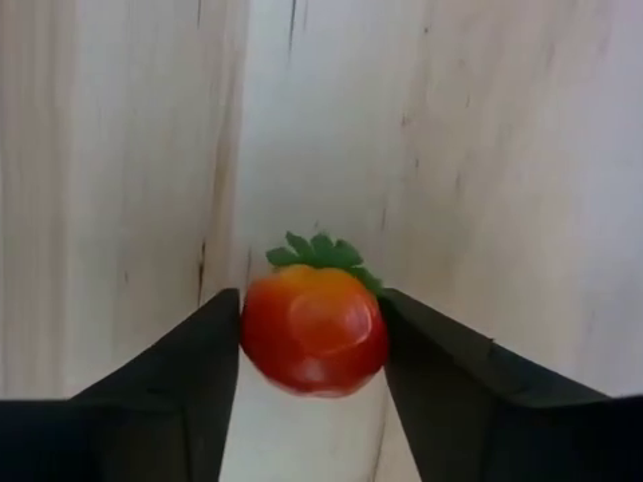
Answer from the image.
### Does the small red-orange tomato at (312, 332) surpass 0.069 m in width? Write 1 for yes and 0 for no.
0

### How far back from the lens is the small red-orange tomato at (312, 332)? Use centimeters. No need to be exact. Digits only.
9

